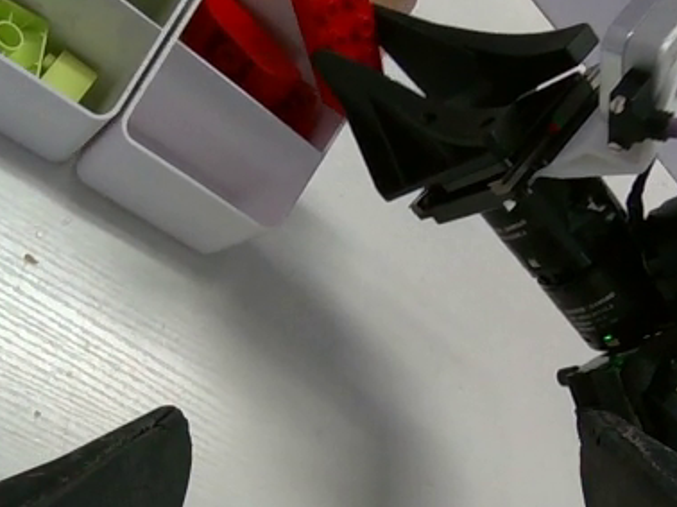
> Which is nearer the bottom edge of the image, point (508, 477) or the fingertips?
point (508, 477)
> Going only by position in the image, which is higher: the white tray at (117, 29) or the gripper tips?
the white tray at (117, 29)
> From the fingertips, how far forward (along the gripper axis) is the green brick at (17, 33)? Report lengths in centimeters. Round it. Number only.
24
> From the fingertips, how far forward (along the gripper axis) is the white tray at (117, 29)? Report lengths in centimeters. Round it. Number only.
24
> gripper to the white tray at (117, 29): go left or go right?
left
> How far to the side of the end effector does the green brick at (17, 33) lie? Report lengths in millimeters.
182 left
